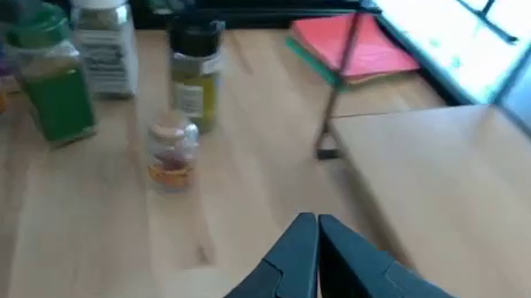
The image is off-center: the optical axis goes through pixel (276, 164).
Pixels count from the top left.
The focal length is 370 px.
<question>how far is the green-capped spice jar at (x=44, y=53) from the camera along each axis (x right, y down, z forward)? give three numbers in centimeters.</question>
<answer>(-17.0, -7.9, 26.2)</answer>
